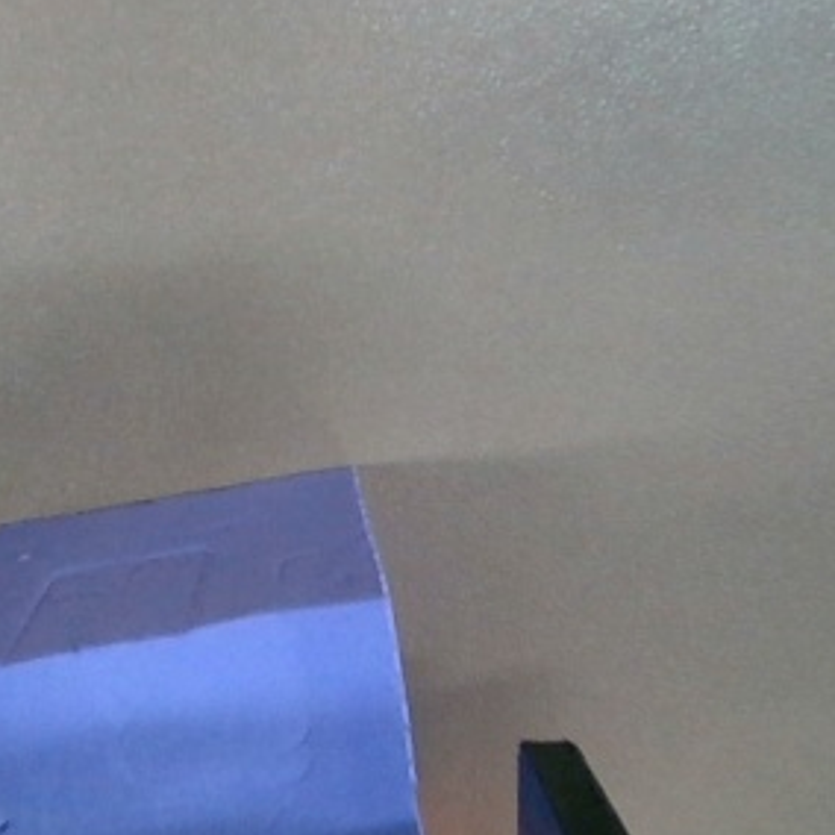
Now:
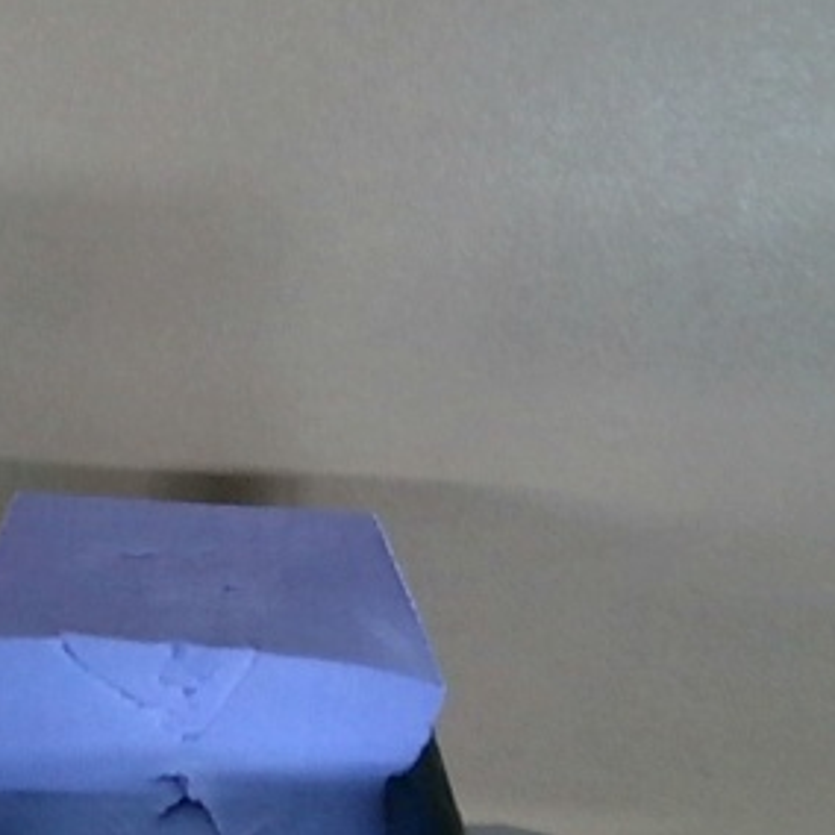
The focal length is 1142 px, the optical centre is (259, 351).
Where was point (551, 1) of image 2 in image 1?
out of view
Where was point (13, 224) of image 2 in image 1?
out of view
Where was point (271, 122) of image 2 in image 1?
out of view
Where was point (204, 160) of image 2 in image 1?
out of view
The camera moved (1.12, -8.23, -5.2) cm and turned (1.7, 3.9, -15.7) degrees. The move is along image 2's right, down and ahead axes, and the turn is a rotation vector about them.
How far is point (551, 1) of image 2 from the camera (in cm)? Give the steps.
In image 1: out of view, so can't triangulate
Depth by eye: about 21.6 cm
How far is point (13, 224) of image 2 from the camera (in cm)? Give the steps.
In image 1: out of view, so can't triangulate
Depth by eye: about 22.1 cm
